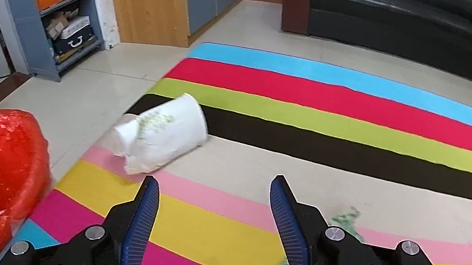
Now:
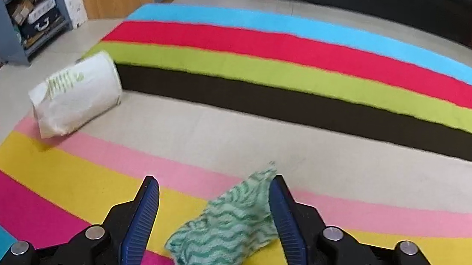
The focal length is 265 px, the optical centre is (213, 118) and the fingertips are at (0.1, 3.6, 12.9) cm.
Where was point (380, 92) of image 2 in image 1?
[420, 144]
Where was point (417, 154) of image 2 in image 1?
[447, 199]
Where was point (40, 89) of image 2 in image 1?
[131, 127]
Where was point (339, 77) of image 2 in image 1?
[386, 130]
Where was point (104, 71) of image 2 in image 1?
[193, 115]
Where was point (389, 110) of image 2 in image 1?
[427, 161]
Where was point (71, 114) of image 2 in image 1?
[160, 154]
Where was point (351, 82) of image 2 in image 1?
[396, 135]
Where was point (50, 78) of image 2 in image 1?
[141, 117]
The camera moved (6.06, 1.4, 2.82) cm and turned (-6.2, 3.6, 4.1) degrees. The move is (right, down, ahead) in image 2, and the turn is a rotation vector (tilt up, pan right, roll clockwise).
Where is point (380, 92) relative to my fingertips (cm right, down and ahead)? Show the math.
Match in image 1: (420, 144)
Lens distortion: too large to triangulate
Depth by eye ≈ 23.8 cm
Right of the camera ≈ 17.6 cm
Down from the camera ≈ -2.7 cm
Offset = (right, down, depth) - fingertips = (17.6, -2.7, 23.8) - (0.1, 3.6, 12.9) = (17.5, -6.3, 10.9) cm
Between the fingers? no
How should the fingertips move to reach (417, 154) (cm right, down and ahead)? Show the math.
Match in image 1: (447, 199)
Lens distortion: too large to triangulate
Depth by eye ≈ 18.1 cm
Right of the camera ≈ 18.0 cm
Down from the camera ≈ 3.3 cm
Offset = (right, down, depth) - fingertips = (18.0, 3.3, 18.1) - (0.1, 3.6, 12.9) = (17.9, -0.3, 5.2) cm
Between the fingers? no
